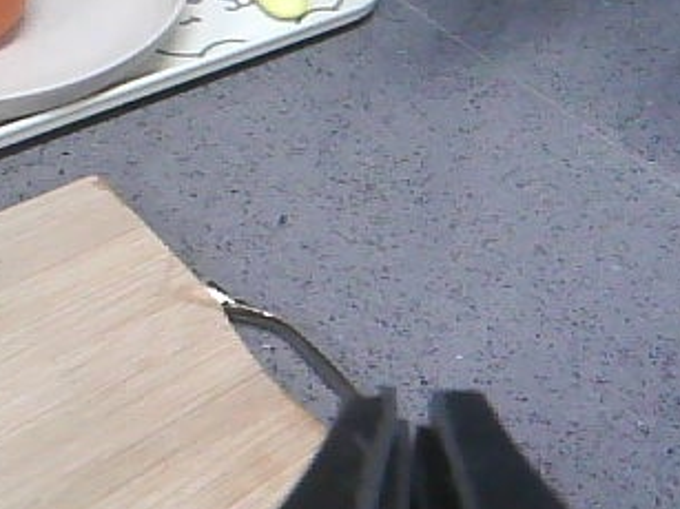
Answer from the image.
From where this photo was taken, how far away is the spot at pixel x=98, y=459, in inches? 13.2 inches
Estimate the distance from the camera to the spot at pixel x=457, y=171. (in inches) 18.4 inches
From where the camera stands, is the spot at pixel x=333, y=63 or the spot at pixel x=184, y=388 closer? the spot at pixel x=184, y=388
